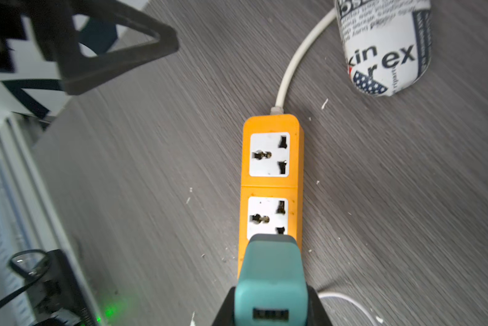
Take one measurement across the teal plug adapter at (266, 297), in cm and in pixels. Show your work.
Actual size ≈ 2.6 cm
Edges: (234, 297), (308, 299)
Apparent size = √((308 - 234)² + (299 - 297)²) = 74 px
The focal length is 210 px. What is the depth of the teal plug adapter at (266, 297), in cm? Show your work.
Depth = focal length · actual size / apparent size = 210 · 2.6 / 74 = 7.4 cm
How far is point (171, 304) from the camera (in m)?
0.224
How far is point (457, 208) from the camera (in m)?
0.158
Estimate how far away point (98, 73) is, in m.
0.131
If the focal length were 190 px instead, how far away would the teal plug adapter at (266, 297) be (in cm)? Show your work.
Depth = focal length · actual size / apparent size = 190 · 2.6 / 74 = 6.7 cm
